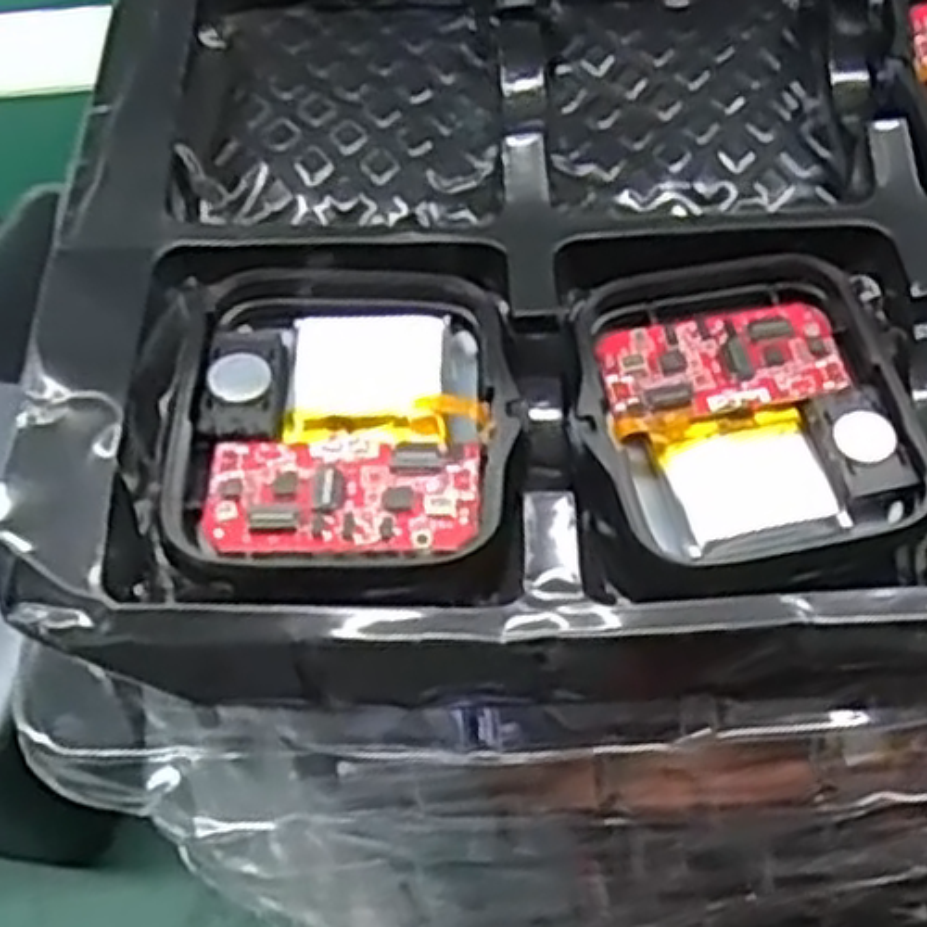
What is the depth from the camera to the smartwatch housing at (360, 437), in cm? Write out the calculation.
Opposite edges: (160, 418), (521, 420)
True size across the view ≈ 4.2 cm
Size in pixels = √((521 − 160)² + (420 − 418)²) = 361 px
Focal length ≈ 1230 px
Depth = focal length × true size / size in pixels = 1230 × 4.2 / 361 = 14.3 cm
